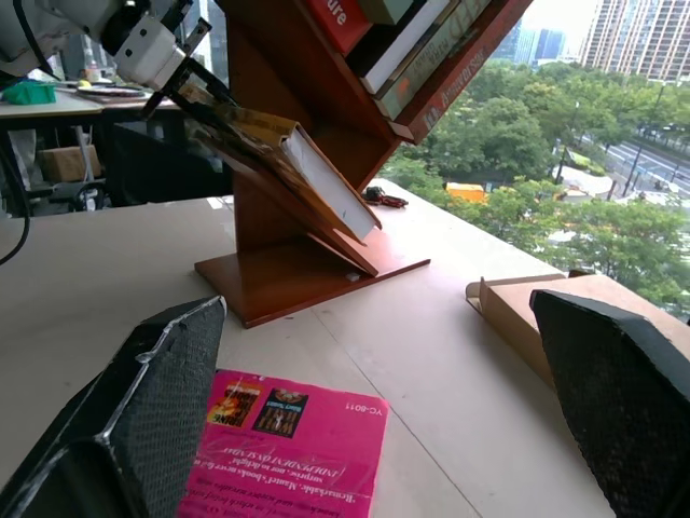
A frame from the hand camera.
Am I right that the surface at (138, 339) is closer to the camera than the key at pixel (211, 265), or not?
I don't see the key anywhere in the frame.
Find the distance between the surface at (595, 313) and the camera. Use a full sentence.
The depth at the surface at (595, 313) is 8 centimeters.
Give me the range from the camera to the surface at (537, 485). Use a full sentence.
Seen from the camera, the surface at (537, 485) lies at a depth of 29 centimeters.
